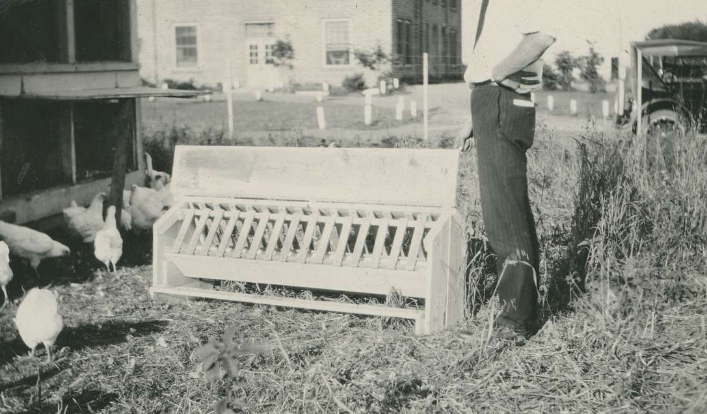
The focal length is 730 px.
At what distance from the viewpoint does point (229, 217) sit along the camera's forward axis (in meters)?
4.57

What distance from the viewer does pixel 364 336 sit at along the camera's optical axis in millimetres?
3651

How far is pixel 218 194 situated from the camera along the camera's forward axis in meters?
4.36

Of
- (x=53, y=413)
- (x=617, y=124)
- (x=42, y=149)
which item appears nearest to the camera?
(x=53, y=413)

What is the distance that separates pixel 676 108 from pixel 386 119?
790 cm

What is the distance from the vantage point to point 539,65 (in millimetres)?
3281

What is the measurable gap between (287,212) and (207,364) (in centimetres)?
210

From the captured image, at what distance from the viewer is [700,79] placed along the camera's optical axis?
32.0 feet

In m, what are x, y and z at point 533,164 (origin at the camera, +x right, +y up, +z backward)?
(1.75, 0.41, -7.09)

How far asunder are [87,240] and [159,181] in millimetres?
1842

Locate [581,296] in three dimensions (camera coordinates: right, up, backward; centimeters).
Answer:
(122, -48, -390)

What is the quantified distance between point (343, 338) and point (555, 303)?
1151mm

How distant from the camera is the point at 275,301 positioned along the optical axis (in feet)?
12.7

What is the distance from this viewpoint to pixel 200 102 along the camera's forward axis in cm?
2222

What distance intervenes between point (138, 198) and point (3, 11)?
1941mm

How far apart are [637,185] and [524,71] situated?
2.00 metres

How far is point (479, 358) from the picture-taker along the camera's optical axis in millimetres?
3105

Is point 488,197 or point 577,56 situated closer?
point 488,197

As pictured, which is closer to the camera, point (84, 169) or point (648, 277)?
point (648, 277)

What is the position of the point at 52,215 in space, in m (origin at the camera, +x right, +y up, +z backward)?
(-2.71, -0.08, -6.57)

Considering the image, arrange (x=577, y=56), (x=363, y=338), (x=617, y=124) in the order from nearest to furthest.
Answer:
(x=363, y=338)
(x=617, y=124)
(x=577, y=56)

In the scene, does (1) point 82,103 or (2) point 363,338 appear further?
(1) point 82,103

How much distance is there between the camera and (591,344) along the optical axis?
3.23 m
